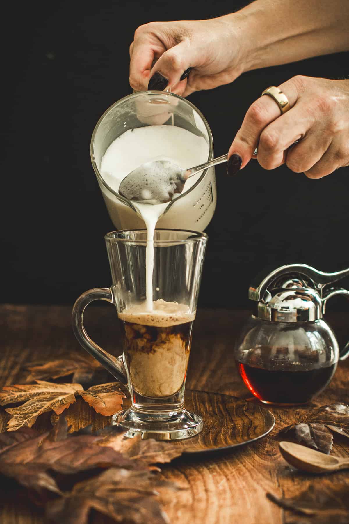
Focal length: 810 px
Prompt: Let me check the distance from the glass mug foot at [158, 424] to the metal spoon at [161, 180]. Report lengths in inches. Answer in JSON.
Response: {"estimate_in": 7.3}

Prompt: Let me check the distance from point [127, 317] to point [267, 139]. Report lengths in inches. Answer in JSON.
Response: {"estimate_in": 6.8}

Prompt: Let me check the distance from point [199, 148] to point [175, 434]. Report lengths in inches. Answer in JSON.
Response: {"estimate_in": 9.4}

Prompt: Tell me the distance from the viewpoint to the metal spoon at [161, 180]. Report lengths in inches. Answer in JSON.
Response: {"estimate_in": 24.6}

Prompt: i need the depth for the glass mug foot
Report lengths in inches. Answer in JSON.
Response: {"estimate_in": 22.7}

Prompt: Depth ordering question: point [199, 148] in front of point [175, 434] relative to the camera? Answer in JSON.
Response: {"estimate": false}

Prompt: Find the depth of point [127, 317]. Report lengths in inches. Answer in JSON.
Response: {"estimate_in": 23.0}

